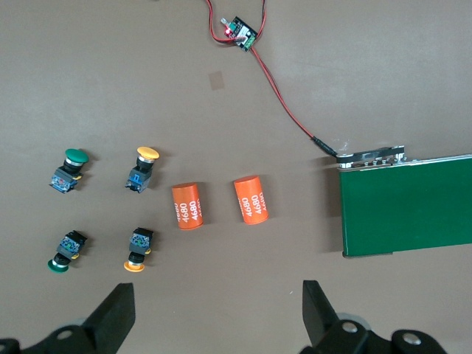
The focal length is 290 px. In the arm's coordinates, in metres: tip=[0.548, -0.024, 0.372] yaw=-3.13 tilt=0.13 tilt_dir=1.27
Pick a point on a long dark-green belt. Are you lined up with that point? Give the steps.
Long dark-green belt: at (405, 202)
Spot straight below the gripper: (240, 171)
Offset right in the picture ≈ 0.274 m
Offset up in the picture ≈ -0.044 m
Picture right, in the arm's axes = (cos(yaw), sin(yaw)) = (cos(-3.13), sin(-3.13)) = (-1.000, -0.012)
Picture up, in the arm's axes = (-sin(yaw), cos(yaw)) = (0.012, -1.000)
Move = offset right · picture right + offset up · picture up = 0.274 · (-1.000, -0.012) + (-0.044) · (0.012, -1.000) = (-0.275, 0.041) m
Goal = tip + move = (0.548, -0.024) + (-0.275, 0.041) = (0.273, 0.017) m
Distance to move = √((-0.275)² + 0.041²) = 0.278 m
Lined up (within 0.02 m)? 0.278 ≥ 0.02, so no
